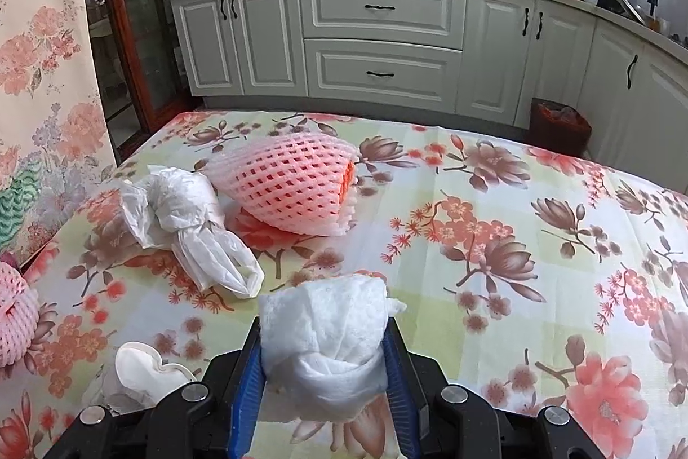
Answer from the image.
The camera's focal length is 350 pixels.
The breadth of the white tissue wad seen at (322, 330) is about 3.8 cm.
